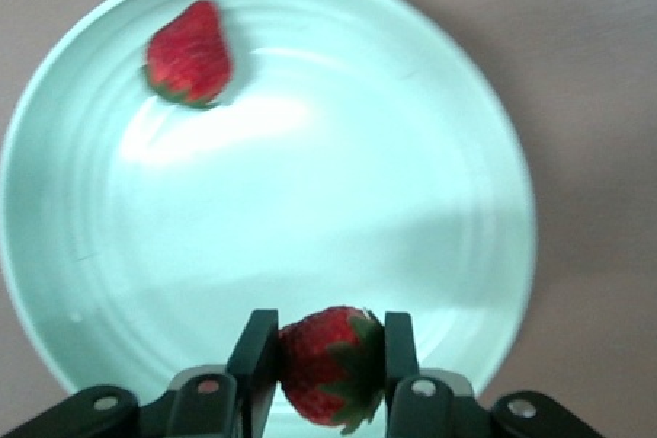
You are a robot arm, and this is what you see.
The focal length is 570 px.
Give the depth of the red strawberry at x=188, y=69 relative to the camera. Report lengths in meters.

~0.195 m

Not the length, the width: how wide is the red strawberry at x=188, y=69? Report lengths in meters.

~0.029 m

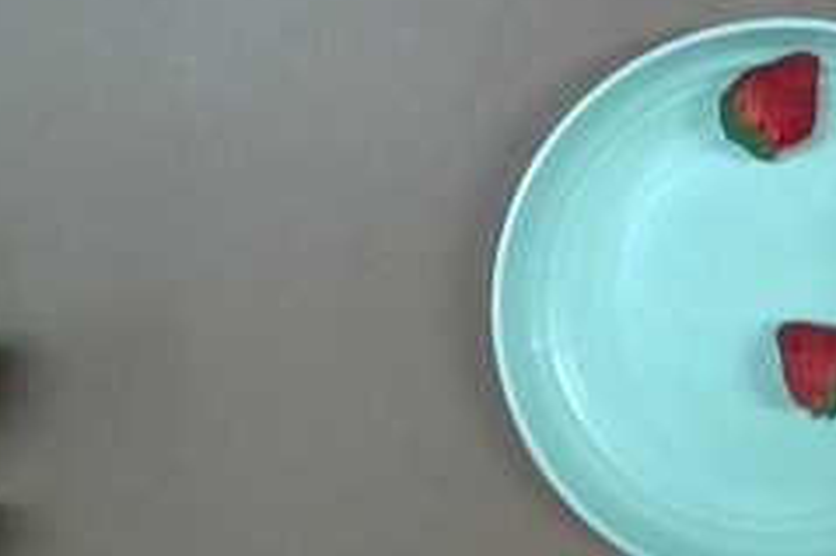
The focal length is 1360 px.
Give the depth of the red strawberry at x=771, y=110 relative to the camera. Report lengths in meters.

~0.450 m

